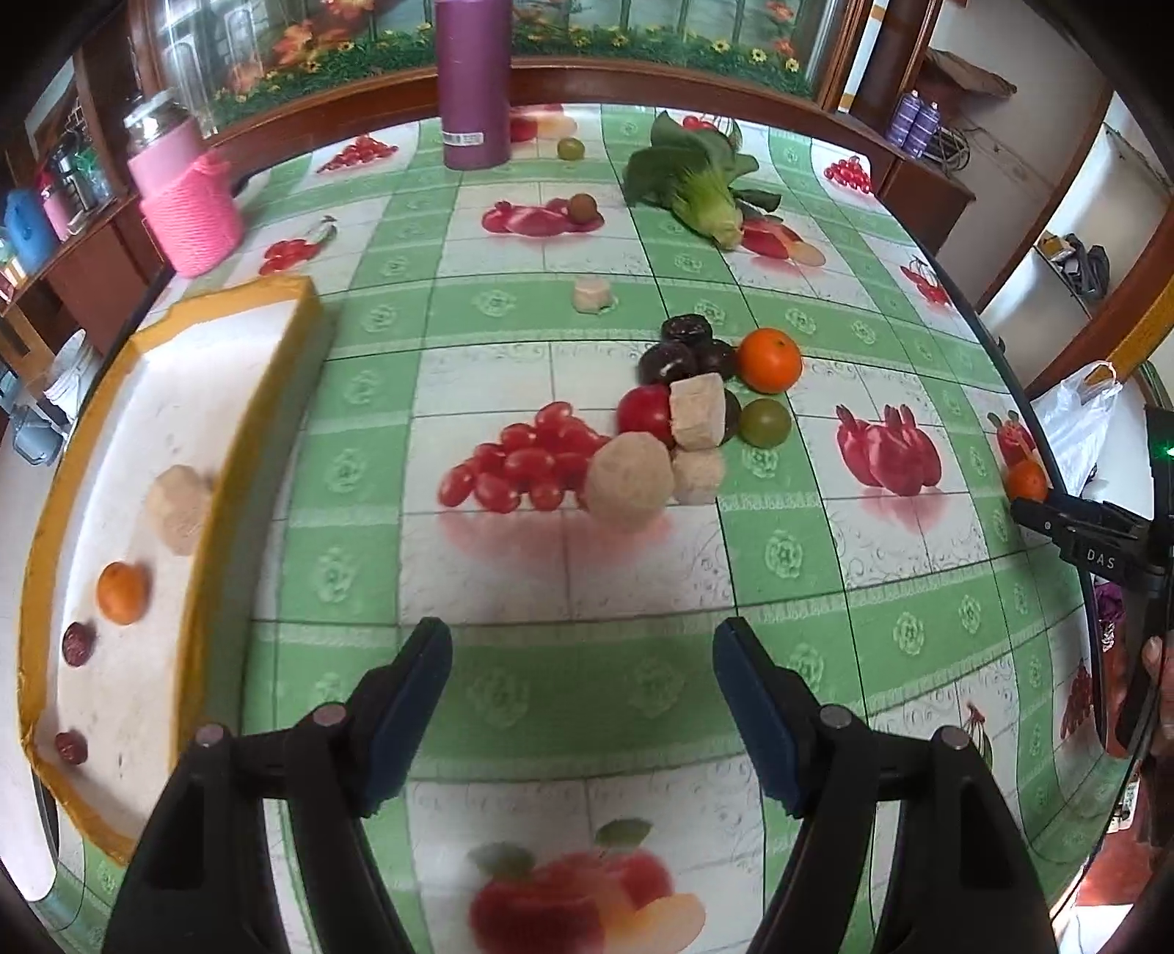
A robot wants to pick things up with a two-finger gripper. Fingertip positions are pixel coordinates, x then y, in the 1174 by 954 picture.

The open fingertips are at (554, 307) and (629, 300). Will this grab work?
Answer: Yes

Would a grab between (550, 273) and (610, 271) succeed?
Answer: No

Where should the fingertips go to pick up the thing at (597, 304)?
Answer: [[533, 304], [648, 303]]

